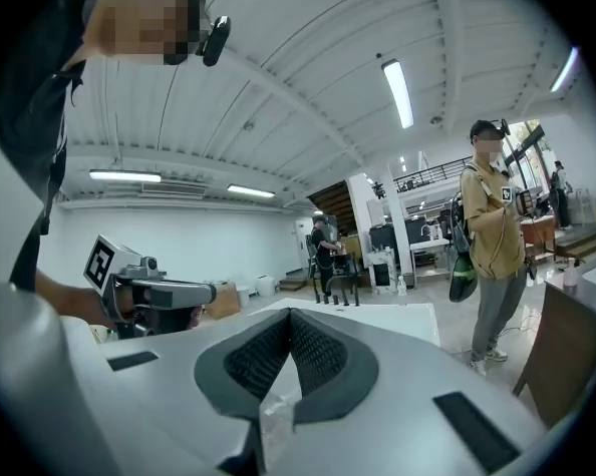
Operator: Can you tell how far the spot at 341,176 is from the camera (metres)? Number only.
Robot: 3.30
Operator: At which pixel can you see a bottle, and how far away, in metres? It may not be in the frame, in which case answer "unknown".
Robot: 400,283, 0.96 m
